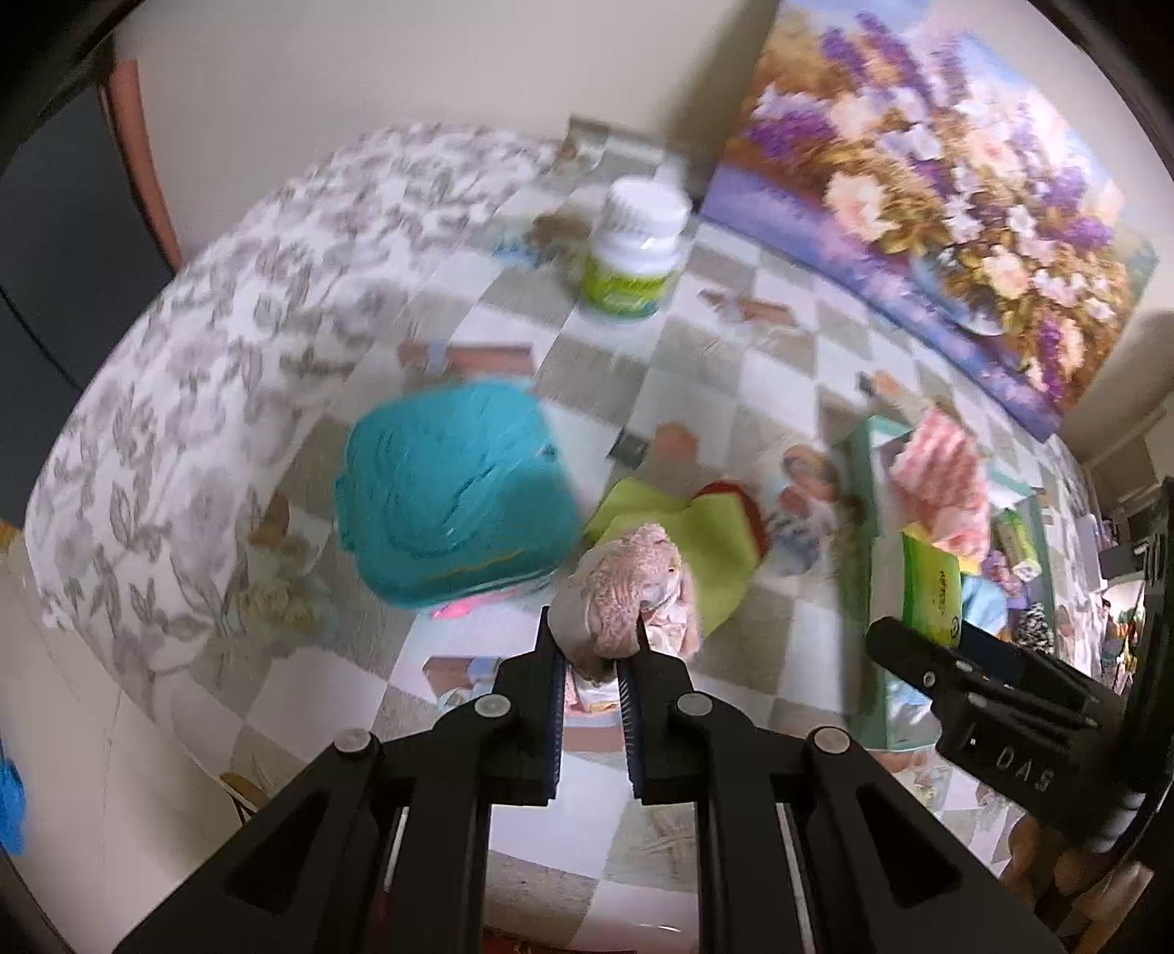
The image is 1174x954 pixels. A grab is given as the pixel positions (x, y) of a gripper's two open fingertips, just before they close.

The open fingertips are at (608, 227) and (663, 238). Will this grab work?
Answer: No

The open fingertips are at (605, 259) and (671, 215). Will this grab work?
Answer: Yes

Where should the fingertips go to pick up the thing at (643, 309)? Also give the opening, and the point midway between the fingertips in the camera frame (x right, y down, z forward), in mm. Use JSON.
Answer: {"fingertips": [[580, 220], [692, 252]], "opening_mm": 75, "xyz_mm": [33, -172, 250]}

